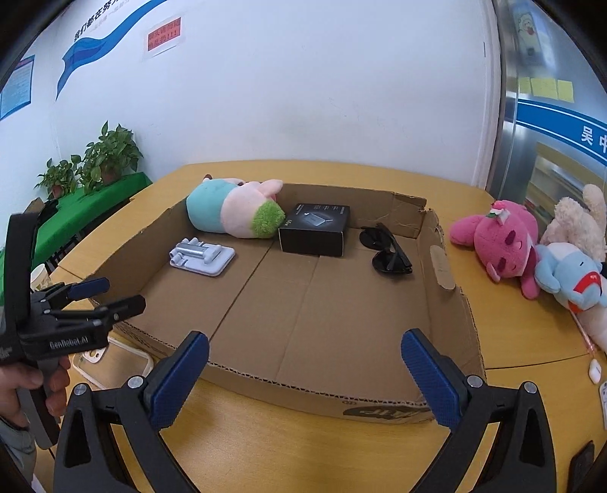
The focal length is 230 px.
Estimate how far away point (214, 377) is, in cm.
18.0
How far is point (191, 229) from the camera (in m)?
0.41
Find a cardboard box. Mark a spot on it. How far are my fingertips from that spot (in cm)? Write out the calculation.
Where the fingertips would meet: pixel (305, 328), depth ≈ 12.9 cm
Cardboard box: pixel (313, 228), depth ≈ 34.6 cm
Forward = object depth - fingertip depth = 34.6 - 12.9 = 21.7 cm
Right of the fingertips ≈ 1.3 cm
Down from the fingertips ≈ -8.9 cm
Total distance = √(forward² + right² + down²) = √(21.7² + 1.3² + (-8.9)²) = 23.5 cm
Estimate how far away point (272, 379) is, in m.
0.21
